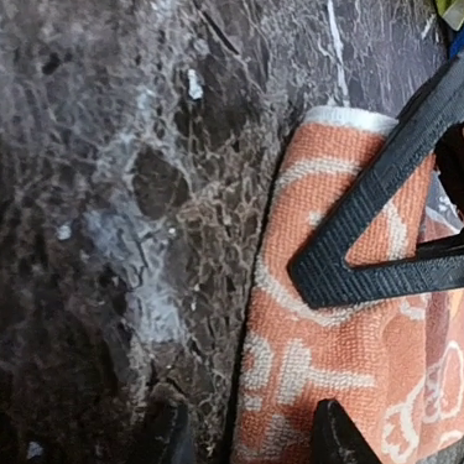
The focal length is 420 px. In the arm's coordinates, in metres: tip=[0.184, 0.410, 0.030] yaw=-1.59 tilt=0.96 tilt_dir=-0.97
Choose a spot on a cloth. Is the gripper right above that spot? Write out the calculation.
Cloth: at (395, 358)
Where the gripper would land: (200, 398)
Gap right in the picture ≈ 0.038 m
Gap up in the picture ≈ 0.010 m
Picture right, in the arm's axes = (cos(yaw), sin(yaw)) = (cos(-1.59), sin(-1.59)) = (-0.019, -1.000)
Picture up, in the arm's axes = (-sin(yaw), cos(yaw)) = (1.000, -0.019)
Move = gap right × picture right + gap up × picture up = 0.038 × (-0.019, -1.000) + 0.010 × (1.000, -0.019) = (0.009, -0.038) m
Goal = tip + move = (0.184, 0.410) + (0.009, -0.038) = (0.193, 0.372) m
Length of the move = √(0.009² + (-0.038)²) = 0.039 m
Lined up (within 0.02 m)? 0.039 ≥ 0.02, so no
